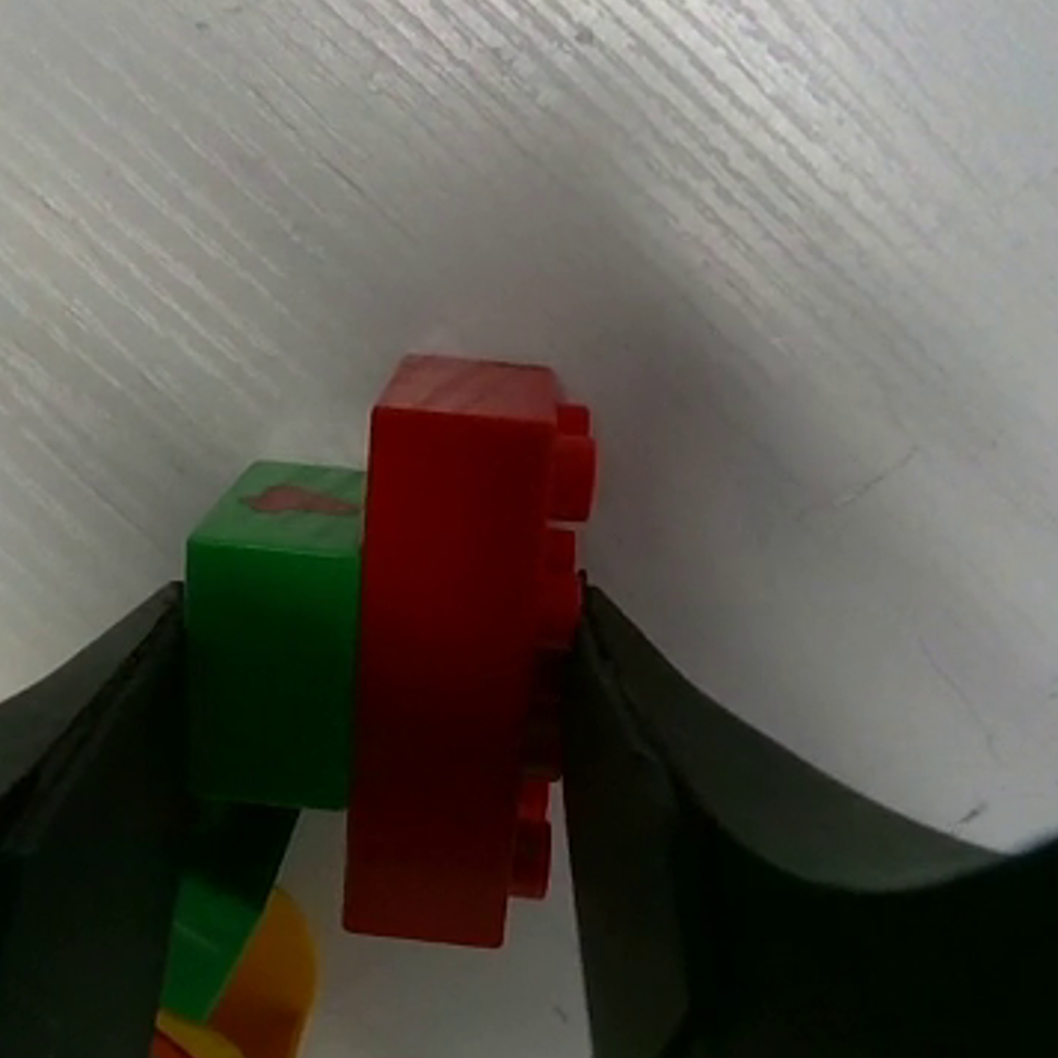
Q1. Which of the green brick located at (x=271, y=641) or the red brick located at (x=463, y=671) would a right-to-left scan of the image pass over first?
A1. The red brick.

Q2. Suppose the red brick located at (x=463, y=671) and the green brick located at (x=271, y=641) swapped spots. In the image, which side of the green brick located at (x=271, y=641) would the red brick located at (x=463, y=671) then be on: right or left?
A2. Left.

